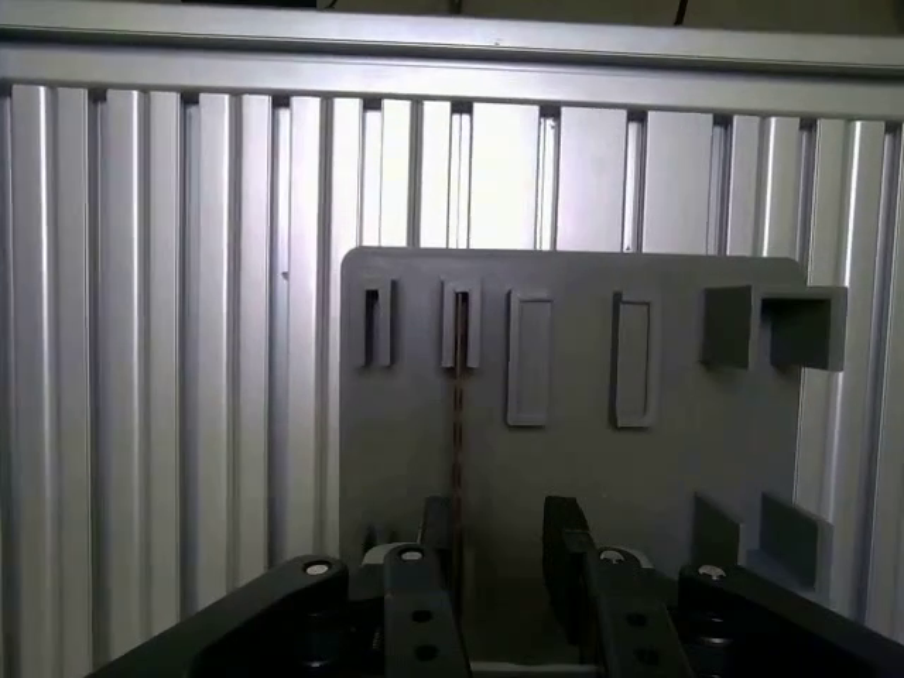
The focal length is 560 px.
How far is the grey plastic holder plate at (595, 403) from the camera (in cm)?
25.3
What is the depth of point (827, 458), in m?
0.26
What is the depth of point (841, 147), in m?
0.25
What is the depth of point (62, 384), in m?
0.25
